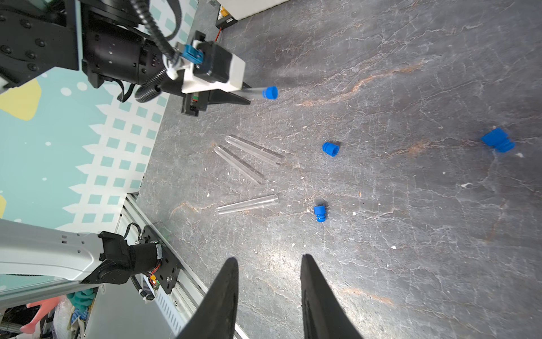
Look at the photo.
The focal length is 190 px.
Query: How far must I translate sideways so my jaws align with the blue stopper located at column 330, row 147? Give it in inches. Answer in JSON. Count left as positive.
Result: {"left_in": -3}
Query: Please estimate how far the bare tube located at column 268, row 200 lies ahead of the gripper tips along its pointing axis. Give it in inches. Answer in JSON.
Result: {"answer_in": 8}
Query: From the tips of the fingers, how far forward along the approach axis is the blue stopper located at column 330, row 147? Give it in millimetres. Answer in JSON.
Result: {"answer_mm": 190}
